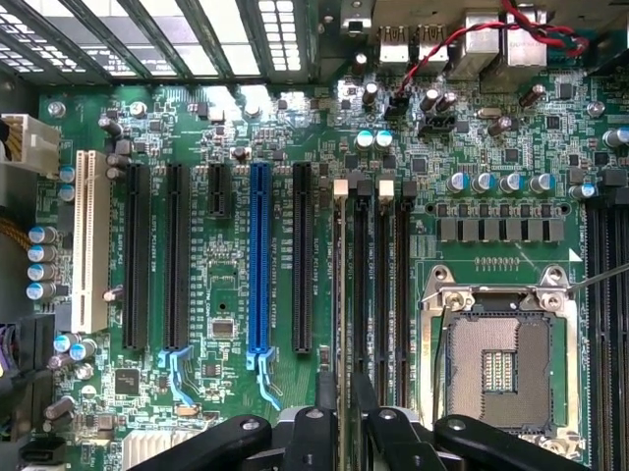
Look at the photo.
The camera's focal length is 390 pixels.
Question: does the camera sit more than 40 cm from the CPU socket at (501, 363)
A. Yes
B. No
Answer: B. No

Question: For this image, determine the depth of the spot at (358, 267).
A. 9 cm
B. 19 cm
C. 4 cm
D. 41 cm
Answer: B. 19 cm

Question: Need depth of the spot at (251, 306) from the camera.
A. 40 cm
B. 18 cm
Answer: B. 18 cm

Question: Compute the norm of the vector from the CPU socket at (501, 363) to the ram at (339, 285).
A. 12 cm
B. 6 cm
C. 9 cm
Answer: C. 9 cm

